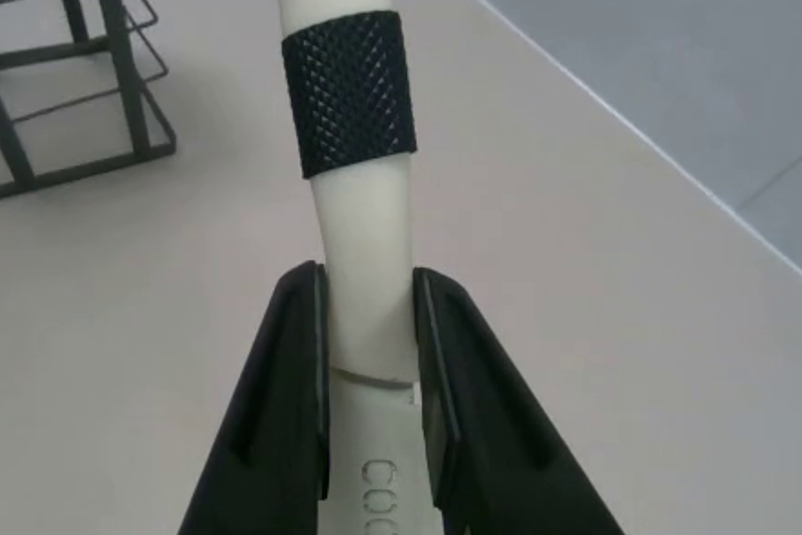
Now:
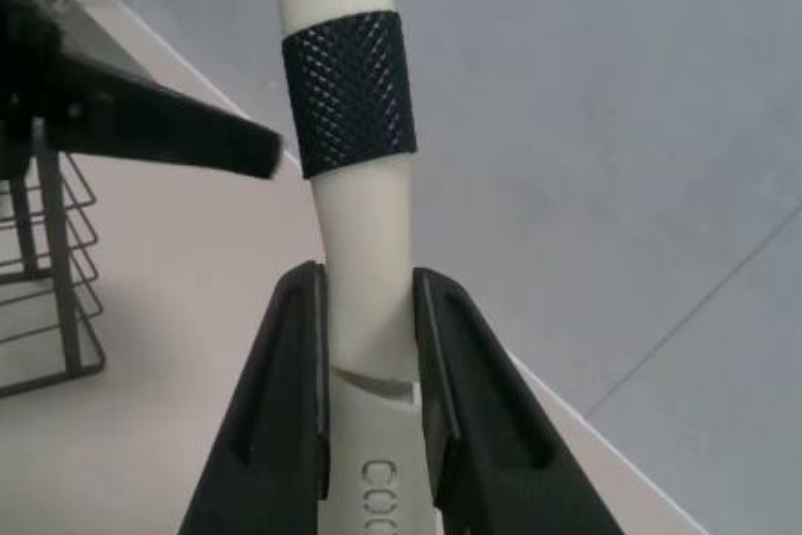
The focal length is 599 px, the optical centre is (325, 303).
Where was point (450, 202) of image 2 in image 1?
out of view
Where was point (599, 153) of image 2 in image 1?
out of view
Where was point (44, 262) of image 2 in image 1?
[98, 32]
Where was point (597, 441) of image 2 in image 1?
[746, 236]
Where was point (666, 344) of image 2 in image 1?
out of view
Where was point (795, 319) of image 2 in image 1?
out of view
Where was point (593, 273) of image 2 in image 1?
[779, 15]
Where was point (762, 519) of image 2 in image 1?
out of view
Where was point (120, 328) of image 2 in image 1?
[189, 110]
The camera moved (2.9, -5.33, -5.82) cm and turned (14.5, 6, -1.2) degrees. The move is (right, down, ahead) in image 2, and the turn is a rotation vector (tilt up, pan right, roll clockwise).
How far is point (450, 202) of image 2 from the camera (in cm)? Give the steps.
Same point in image 1: out of view, so can't triangulate
Estimated depth ≈ 61.2 cm
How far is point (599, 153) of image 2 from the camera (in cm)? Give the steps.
Same point in image 1: out of view, so can't triangulate
Estimated depth ≈ 49.7 cm
